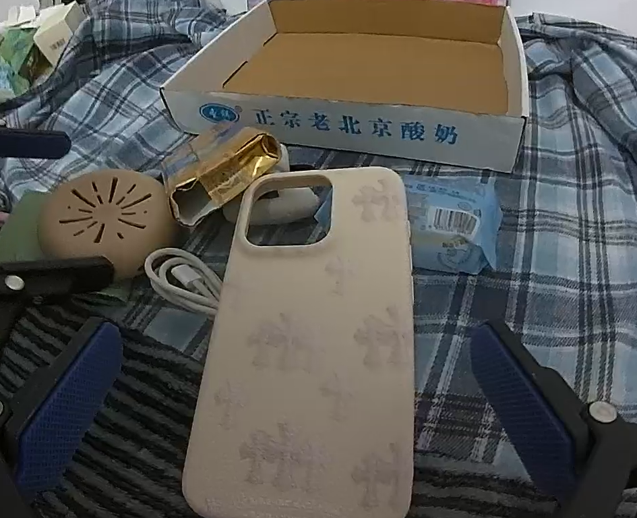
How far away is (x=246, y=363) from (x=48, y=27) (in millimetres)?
525

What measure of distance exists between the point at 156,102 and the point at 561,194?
12.91 inches

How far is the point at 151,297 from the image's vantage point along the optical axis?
0.197m

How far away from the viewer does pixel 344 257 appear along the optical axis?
0.516 ft

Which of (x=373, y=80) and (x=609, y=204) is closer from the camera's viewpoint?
(x=609, y=204)

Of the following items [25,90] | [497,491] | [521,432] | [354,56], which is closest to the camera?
[521,432]

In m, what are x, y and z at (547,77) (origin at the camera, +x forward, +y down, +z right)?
(0.272, -0.137, 0.186)

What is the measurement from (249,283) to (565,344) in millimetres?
133

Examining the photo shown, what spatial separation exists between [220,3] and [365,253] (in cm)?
52.2

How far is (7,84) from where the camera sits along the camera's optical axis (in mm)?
362

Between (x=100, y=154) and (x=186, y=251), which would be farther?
(x=100, y=154)

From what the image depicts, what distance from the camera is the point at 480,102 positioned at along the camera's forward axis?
0.267 meters

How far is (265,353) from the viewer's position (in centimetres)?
14.2

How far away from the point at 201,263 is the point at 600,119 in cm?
26.8

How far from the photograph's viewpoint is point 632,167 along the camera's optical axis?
20.4 cm

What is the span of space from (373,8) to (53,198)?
0.312m

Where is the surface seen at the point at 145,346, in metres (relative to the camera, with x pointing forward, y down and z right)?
(0.166, 0.039, -0.074)

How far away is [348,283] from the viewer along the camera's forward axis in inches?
5.96

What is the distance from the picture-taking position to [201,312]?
173mm

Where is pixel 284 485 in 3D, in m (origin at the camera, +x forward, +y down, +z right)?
(0.115, 0.071, -0.009)

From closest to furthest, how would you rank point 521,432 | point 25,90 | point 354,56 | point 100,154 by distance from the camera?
point 521,432 → point 100,154 → point 354,56 → point 25,90

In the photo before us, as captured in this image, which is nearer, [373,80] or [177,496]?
[177,496]

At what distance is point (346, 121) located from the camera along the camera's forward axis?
0.751 feet
